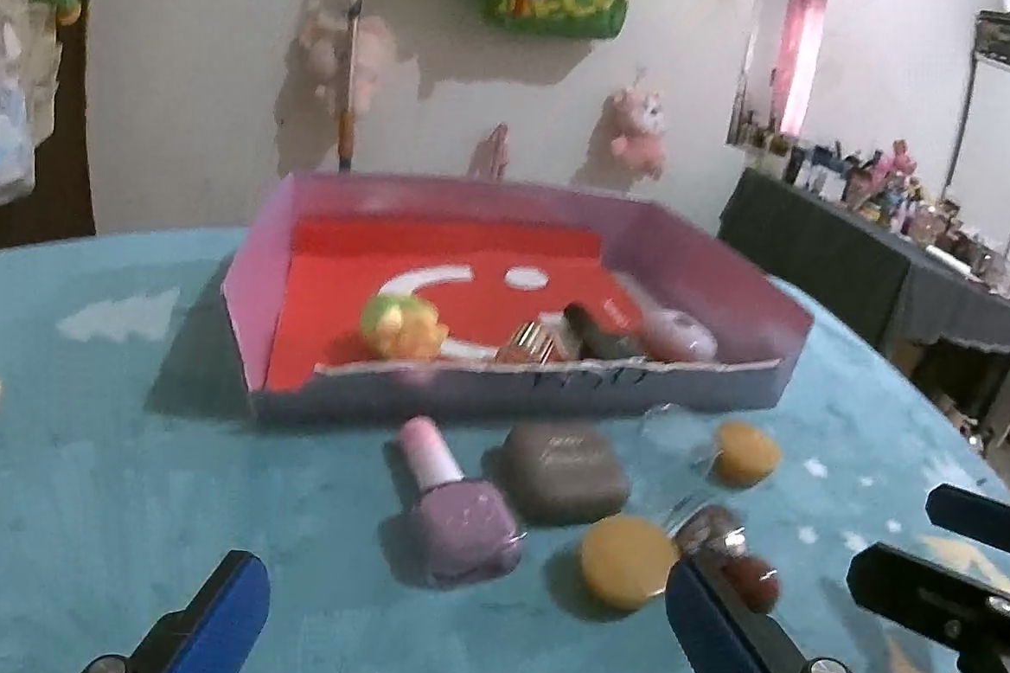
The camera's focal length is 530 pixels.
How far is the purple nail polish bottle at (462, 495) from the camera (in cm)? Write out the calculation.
True size ≈ 3.1 cm
Edge pixels: (414, 508), (494, 487)
Size in pixels = √((494 - 414)² + (508 - 487)²) = 83 px
Depth = focal length · true size / size in pixels = 530 · 3.1 / 83 = 19.8 cm
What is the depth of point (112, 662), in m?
0.066
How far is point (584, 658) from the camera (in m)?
0.163
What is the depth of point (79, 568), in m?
0.157
